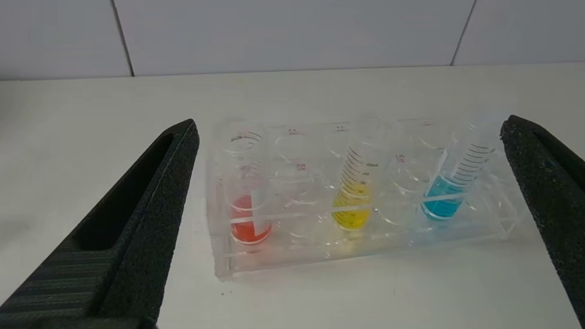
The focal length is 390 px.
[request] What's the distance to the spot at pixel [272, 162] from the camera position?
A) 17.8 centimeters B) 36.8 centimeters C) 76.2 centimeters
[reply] B
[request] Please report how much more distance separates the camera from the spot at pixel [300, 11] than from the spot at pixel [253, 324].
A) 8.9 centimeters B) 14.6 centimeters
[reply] B
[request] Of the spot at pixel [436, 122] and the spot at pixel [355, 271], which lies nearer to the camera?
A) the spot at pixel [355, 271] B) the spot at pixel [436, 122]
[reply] A
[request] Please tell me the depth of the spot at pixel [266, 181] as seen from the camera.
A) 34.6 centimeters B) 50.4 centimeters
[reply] A
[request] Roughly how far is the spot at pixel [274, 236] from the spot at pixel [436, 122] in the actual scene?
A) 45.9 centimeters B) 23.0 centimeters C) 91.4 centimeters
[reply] B
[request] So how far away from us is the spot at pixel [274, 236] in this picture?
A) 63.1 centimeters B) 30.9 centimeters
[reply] B
